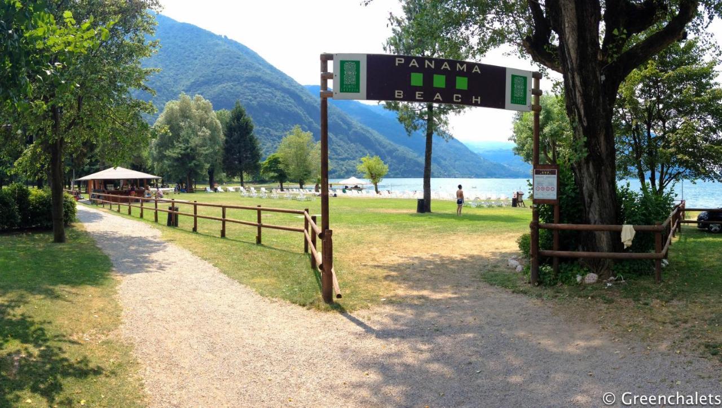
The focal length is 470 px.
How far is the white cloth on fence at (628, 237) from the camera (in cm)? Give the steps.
Edge pixels: (629, 224), (625, 248)
Real span: about 37.2 cm
Apparent span = sqrt((629 - 625)^2 + (248 - 224)^2) = 24 px
Depth = focal length * real span / apparent span = 470 * 37.2 / 24 = 728.5 cm
